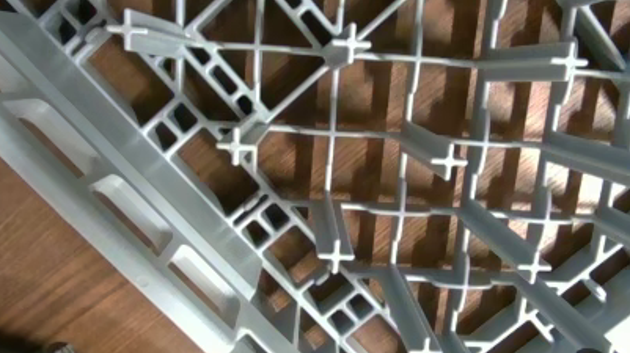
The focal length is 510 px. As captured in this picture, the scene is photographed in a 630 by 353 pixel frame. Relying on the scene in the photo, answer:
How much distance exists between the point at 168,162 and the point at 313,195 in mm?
76

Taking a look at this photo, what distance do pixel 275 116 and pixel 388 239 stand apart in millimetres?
91

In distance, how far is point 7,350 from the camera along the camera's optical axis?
28.7 cm

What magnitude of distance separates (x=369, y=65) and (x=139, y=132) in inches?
4.71

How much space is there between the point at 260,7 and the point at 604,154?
6.52 inches

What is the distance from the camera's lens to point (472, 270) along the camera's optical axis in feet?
0.910

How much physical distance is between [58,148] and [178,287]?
3.14 inches

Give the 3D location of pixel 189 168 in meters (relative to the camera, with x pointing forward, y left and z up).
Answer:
(0.266, 0.065, 0.004)

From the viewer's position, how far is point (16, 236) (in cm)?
27.9

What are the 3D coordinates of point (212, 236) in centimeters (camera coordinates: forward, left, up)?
(23.6, 4.7, -2.8)

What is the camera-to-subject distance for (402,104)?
262 mm

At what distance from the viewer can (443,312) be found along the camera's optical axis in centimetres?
29.0

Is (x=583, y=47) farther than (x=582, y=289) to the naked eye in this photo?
No

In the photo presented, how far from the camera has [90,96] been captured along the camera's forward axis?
235 millimetres

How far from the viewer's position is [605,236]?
270mm

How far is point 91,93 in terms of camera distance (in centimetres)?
23.9

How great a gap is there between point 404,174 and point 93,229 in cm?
15.3

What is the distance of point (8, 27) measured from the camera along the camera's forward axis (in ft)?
0.705

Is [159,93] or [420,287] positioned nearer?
[159,93]

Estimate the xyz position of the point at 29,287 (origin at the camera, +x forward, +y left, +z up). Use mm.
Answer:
(285, 160, -63)

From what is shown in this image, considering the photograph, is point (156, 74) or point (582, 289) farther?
point (582, 289)
